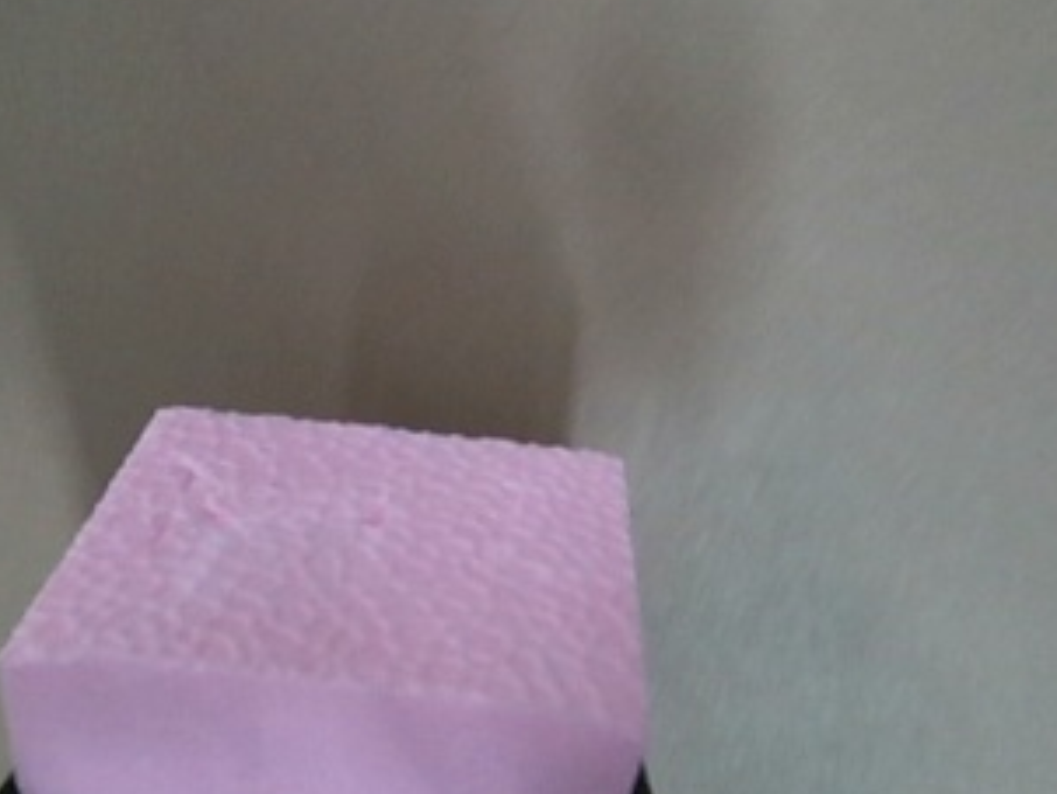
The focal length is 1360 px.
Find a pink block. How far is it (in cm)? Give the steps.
Position in the image: (320, 680)
Endpoints: (15, 764), (638, 764)
Apparent span = 638 - 15 = 623 px
Physical span ~ 5.8 cm
Depth = focal length * physical span / apparent span = 1360 * 5.8 / 623 = 12.7 cm
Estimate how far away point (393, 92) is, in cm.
18.4
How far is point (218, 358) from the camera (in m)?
0.195
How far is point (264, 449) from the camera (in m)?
0.159
